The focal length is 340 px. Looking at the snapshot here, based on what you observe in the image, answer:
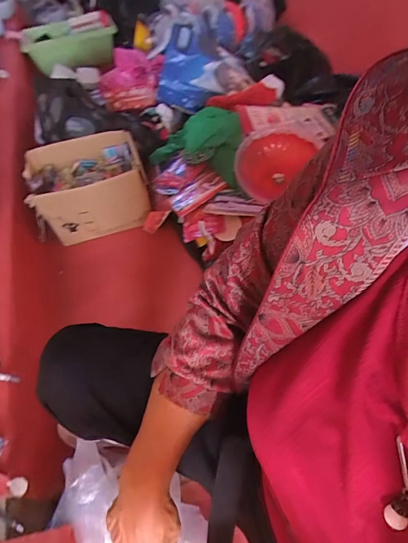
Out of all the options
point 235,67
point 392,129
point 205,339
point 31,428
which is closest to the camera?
point 392,129

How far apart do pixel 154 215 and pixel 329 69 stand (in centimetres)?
100.3

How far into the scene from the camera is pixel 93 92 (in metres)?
1.427

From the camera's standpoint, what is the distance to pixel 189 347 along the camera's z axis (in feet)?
1.138

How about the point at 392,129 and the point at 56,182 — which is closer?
the point at 392,129

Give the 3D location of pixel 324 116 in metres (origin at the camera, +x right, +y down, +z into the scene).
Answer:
(0.391, -0.503, 1.117)

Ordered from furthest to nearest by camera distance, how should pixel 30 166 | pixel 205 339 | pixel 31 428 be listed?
pixel 30 166
pixel 31 428
pixel 205 339

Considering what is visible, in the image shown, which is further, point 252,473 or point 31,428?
point 31,428

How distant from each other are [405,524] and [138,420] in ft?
0.862

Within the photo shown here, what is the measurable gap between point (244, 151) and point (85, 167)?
49.1 cm

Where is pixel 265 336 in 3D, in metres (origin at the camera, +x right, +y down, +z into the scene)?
(0.045, 0.047, 0.249)

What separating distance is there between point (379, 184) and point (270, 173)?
79.6cm

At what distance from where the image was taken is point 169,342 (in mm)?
367

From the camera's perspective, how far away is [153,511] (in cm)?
32.2

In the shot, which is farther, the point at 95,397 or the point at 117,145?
the point at 117,145

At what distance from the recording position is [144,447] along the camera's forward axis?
332 mm

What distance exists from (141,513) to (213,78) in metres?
1.354

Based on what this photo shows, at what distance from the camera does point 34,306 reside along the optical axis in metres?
0.900

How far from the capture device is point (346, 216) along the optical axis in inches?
7.17

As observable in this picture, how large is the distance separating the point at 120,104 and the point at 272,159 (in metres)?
0.758

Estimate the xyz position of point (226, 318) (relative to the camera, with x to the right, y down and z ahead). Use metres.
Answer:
(0.022, 0.047, 0.342)

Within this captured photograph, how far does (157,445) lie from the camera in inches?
13.01

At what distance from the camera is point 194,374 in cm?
33.7
